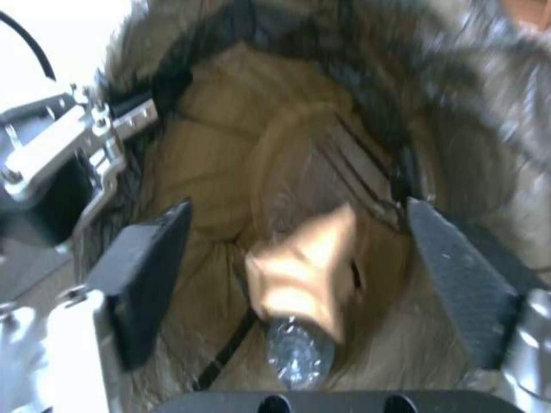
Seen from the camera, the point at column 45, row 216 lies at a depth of 0.147 meters.
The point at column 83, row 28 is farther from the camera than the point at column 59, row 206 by 0.289 meters.
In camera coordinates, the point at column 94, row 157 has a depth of 0.160 meters.
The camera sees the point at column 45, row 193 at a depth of 0.144 meters.
